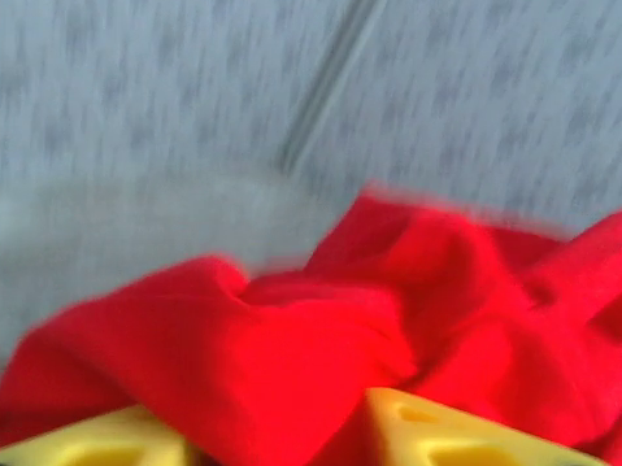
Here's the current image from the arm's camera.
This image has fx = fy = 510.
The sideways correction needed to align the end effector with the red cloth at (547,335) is 52 millimeters right.
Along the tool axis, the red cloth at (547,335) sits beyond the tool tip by 14 millimeters.
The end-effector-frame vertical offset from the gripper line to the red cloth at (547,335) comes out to 8 millimeters up.
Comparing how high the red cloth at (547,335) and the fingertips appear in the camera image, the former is higher.
